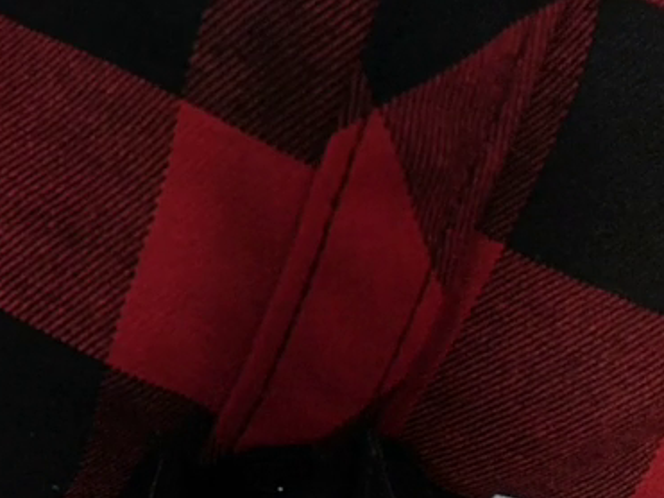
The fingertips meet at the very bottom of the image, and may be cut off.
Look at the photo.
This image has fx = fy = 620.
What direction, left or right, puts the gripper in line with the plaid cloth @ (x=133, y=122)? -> left
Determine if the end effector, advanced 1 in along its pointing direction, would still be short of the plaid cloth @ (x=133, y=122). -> Nope.
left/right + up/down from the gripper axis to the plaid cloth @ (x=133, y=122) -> Left by 0.7 in, up by 2.3 in.
